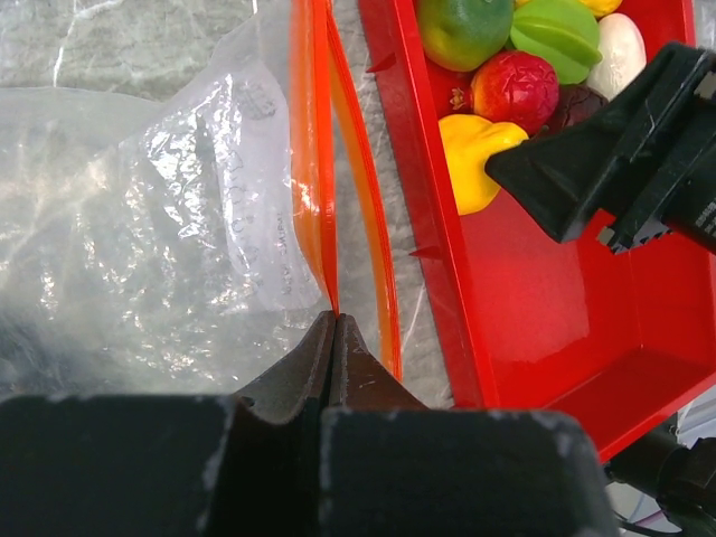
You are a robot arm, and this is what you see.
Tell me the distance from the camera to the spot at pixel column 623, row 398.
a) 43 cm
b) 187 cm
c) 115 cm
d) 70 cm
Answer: a
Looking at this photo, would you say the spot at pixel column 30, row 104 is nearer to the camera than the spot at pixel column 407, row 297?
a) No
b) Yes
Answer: b
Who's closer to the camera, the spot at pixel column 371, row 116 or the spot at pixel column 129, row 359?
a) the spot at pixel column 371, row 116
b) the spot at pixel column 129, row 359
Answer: b
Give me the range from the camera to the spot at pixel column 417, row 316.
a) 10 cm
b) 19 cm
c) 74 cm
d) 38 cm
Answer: d
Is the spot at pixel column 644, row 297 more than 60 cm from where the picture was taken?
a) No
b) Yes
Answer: a
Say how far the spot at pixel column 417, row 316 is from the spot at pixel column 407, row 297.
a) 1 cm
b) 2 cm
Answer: b
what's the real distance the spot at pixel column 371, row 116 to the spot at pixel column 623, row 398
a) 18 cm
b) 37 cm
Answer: b
